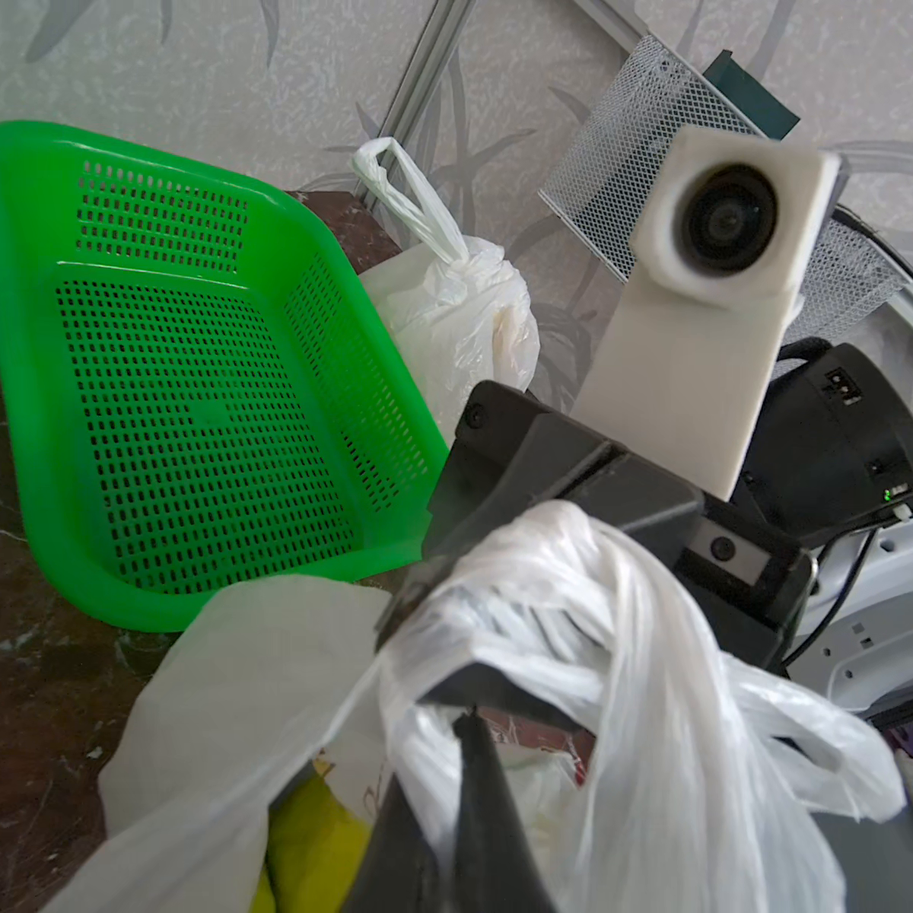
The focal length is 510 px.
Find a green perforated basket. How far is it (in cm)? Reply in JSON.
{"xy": [226, 442], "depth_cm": 41.4}
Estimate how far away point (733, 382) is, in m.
0.131
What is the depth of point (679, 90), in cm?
54.4
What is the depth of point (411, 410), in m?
0.424
